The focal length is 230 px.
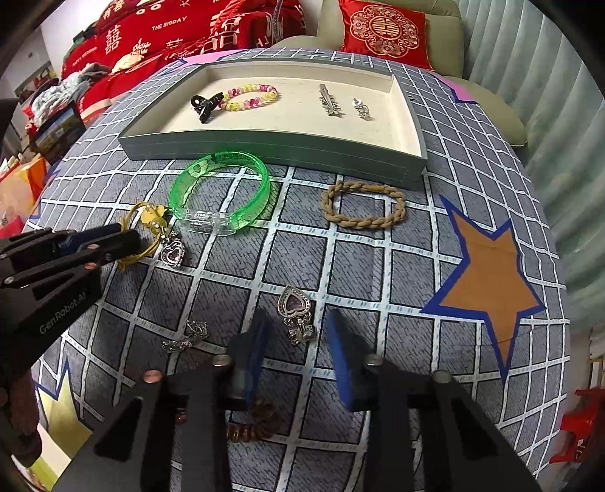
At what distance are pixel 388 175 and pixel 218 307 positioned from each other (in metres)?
0.153

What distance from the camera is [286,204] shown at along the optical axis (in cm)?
16.3

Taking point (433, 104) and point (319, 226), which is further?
point (433, 104)

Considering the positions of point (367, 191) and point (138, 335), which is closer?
point (138, 335)

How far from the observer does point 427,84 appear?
0.305 meters

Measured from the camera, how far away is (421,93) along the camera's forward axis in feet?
0.895

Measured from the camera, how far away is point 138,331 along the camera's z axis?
12.2cm

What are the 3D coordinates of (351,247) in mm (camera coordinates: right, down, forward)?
(35, -7, 148)

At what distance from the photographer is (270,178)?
6.85 inches

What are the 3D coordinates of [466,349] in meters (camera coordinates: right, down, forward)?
(0.114, 0.060, 0.117)

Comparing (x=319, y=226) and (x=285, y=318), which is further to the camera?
(x=319, y=226)

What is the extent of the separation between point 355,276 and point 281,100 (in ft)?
0.720

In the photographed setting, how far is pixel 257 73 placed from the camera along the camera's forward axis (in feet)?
0.869

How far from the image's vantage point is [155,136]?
0.161m

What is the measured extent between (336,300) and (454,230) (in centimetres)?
11.5

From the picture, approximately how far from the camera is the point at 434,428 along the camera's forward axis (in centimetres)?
4.8

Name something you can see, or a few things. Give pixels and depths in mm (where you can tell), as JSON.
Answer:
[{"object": "grey tray", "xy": [264, 145], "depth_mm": 161}, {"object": "heart pendant", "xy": [172, 253], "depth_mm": 142}, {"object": "green bangle", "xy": [219, 189]}, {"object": "braided tan band", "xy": [362, 208]}]

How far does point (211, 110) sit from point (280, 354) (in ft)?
0.827
